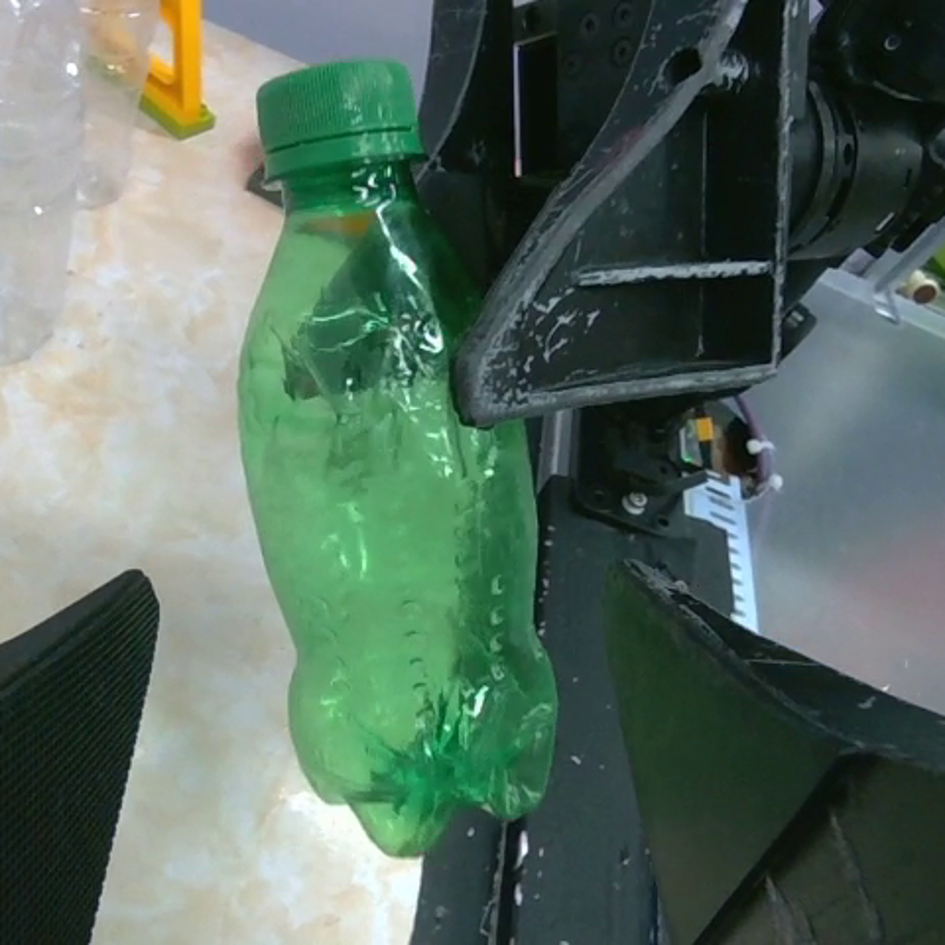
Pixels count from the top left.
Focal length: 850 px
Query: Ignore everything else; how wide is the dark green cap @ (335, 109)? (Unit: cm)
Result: 1.7 centimeters
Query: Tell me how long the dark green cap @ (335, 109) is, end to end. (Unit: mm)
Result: 29 millimeters
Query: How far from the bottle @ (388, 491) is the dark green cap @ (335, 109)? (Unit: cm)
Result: 6.9 centimeters
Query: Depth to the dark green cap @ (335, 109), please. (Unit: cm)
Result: 15.0 centimeters
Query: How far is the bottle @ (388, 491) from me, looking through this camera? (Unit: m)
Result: 0.157 meters
